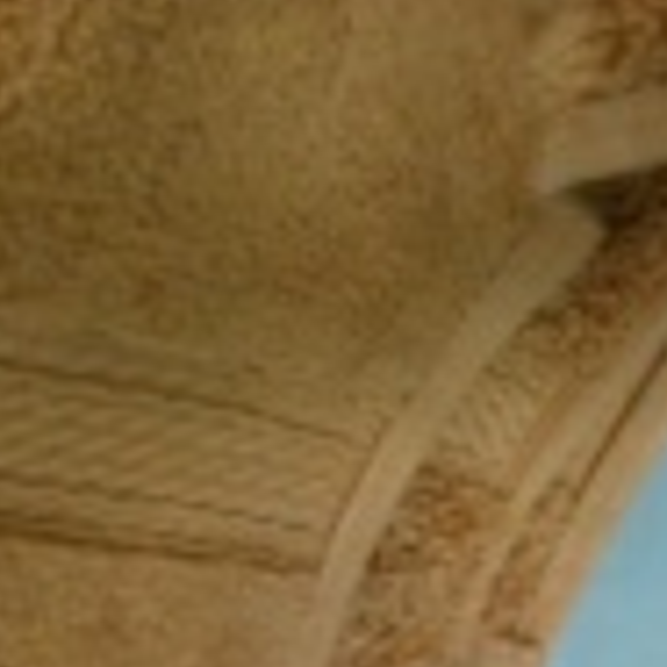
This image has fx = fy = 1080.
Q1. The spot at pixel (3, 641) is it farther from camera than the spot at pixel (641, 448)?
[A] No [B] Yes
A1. A

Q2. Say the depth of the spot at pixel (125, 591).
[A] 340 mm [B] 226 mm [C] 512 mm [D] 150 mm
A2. D

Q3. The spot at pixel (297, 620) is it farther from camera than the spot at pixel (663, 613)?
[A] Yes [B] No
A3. B

